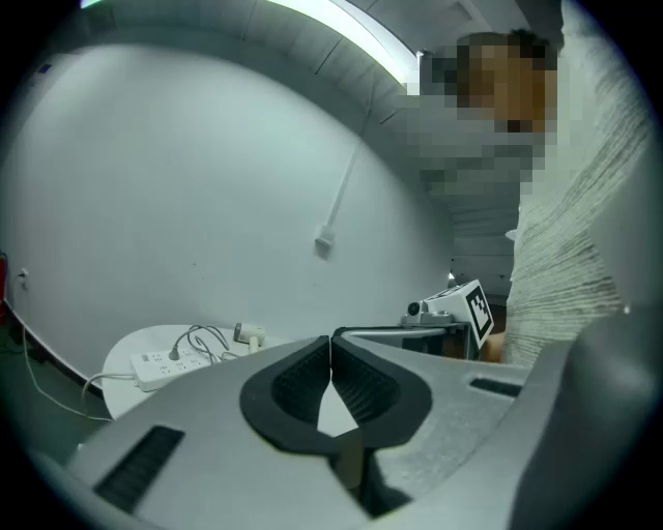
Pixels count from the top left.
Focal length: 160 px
closest between the point at (291, 271) and the point at (407, 391):
point at (407, 391)
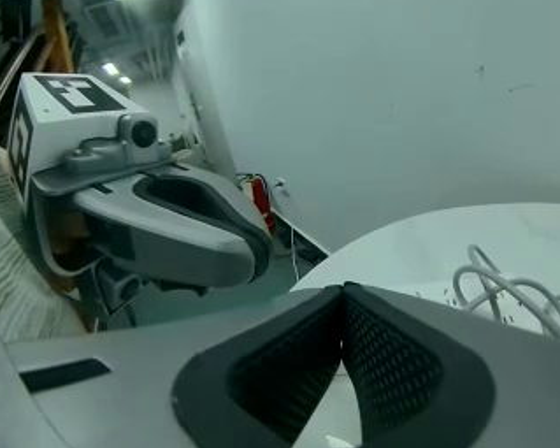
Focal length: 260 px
closest between the point at (292, 231) and the point at (552, 111):
point at (552, 111)
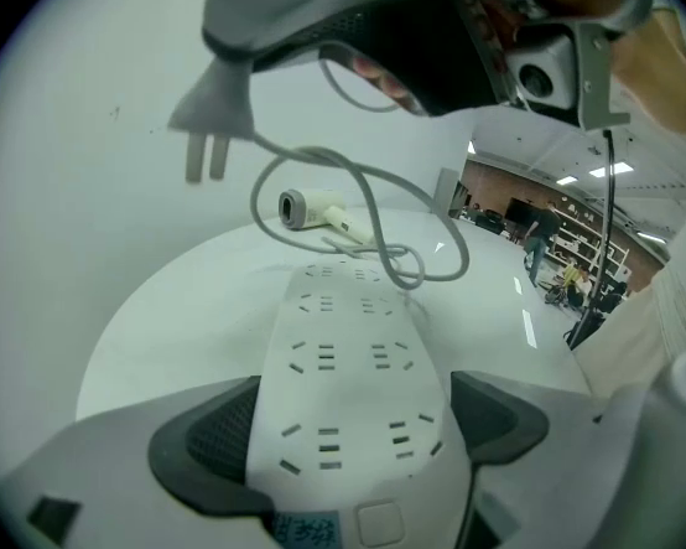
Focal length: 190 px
closest between the point at (520, 298) and the point at (201, 310):
point at (201, 310)
